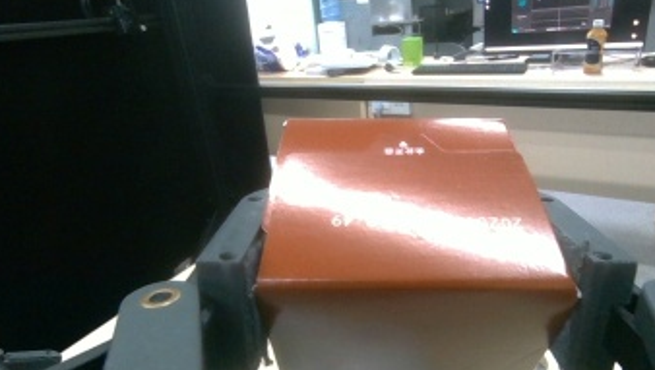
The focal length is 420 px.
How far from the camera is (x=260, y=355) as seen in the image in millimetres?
79

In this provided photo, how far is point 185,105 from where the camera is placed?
5.053ft

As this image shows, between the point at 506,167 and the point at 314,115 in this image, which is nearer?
the point at 506,167

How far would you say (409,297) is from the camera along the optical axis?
71mm

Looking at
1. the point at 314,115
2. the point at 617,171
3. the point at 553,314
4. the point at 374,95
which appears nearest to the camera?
the point at 553,314

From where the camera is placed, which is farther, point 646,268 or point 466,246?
point 646,268

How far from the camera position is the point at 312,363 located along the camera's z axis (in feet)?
0.288

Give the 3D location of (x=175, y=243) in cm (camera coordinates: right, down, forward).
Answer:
(-56.6, 21.8, 162.1)

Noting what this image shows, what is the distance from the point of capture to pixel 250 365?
77 mm

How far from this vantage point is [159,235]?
156.7cm

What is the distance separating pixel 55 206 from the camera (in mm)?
1284

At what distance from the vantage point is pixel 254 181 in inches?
62.65

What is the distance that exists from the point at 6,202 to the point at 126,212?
13.05 inches

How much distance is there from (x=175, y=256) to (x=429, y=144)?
5.482 feet

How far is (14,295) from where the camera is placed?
1.235m

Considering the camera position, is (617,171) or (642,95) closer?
(642,95)

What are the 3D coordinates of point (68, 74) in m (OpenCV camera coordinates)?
(-0.747, -0.321, 1.276)

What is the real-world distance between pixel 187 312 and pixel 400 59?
1.875m

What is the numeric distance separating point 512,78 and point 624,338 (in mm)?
1507

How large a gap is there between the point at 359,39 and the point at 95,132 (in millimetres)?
3832

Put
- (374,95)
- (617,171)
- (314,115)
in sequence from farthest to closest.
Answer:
(314,115) > (617,171) > (374,95)

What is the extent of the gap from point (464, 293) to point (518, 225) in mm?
18

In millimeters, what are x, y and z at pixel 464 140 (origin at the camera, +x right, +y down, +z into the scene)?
(32, -11, 98)
